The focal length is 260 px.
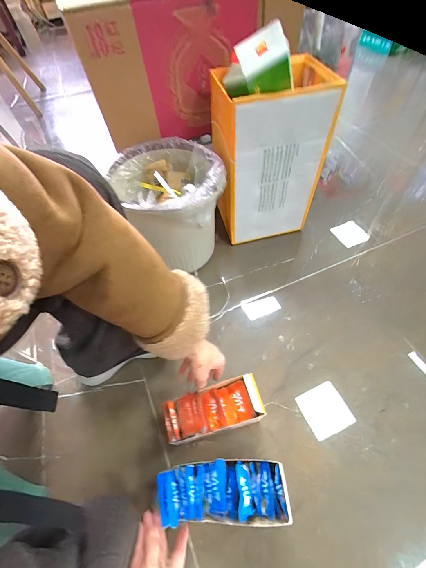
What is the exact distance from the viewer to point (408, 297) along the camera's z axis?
0.682m

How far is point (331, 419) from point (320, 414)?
0.022m

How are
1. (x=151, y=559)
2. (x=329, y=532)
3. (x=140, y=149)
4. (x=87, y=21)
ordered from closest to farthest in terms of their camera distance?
(x=151, y=559) < (x=329, y=532) < (x=87, y=21) < (x=140, y=149)

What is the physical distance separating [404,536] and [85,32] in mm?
1085

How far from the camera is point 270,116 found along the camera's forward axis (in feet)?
1.653

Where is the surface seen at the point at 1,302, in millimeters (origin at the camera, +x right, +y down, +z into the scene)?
(-107, 9, 130)

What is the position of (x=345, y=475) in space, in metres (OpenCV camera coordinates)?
(0.248, 0.360, 0.480)

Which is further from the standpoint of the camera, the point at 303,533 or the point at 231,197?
the point at 231,197

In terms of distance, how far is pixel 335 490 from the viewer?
1.545ft

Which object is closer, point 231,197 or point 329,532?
point 329,532

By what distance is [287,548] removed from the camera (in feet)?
1.427

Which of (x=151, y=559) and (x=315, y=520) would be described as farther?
(x=315, y=520)

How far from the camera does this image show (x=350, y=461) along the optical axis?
19.34 inches

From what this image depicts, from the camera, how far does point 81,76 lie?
71.34 inches

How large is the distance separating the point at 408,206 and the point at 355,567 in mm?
1393

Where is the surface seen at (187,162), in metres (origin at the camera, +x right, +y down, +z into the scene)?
(-0.066, -0.309, 0.651)

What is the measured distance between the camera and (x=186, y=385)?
0.592m

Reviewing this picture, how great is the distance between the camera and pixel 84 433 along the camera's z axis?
21.73 inches

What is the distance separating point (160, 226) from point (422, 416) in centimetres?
67.3

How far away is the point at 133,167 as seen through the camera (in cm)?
65.5

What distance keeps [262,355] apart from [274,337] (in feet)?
0.184

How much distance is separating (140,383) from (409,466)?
55.8 cm

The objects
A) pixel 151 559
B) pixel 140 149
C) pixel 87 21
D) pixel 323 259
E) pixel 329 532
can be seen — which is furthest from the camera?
pixel 323 259
